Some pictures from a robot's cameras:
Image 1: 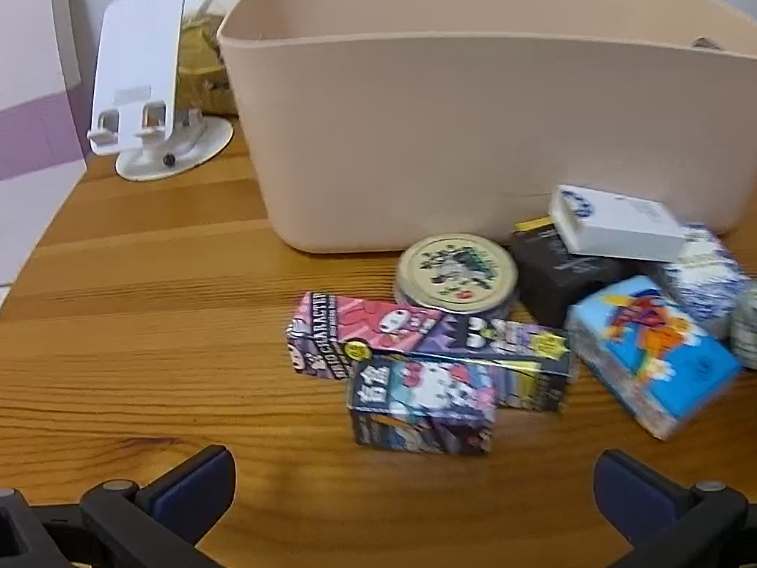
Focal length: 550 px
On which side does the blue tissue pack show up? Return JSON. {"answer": "right"}
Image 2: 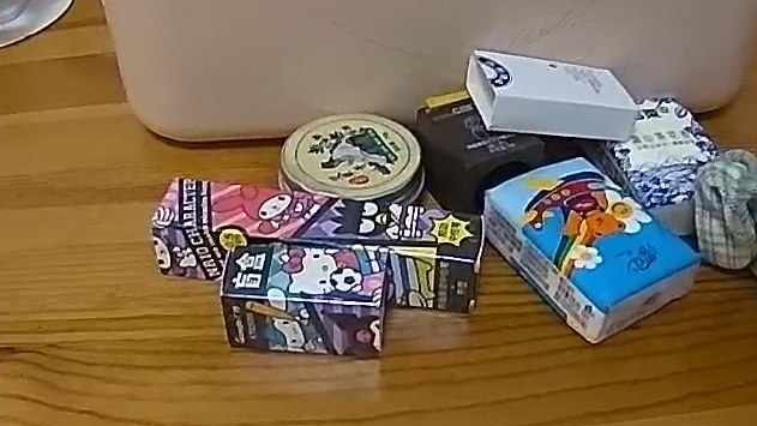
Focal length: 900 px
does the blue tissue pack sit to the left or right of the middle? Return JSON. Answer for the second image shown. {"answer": "right"}
